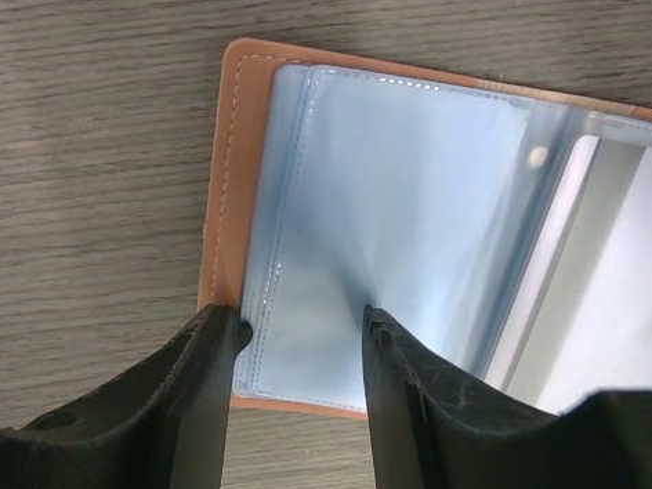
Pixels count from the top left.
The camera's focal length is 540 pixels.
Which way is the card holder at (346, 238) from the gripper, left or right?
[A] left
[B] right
[B] right
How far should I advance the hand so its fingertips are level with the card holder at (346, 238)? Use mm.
11 millimeters
